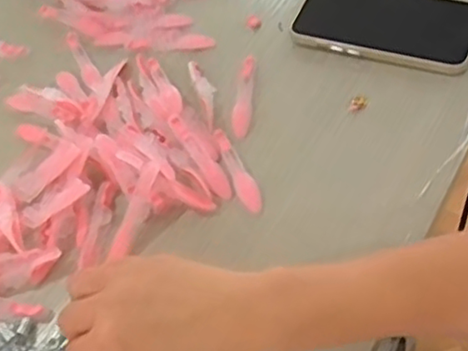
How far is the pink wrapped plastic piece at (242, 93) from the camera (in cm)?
51.2
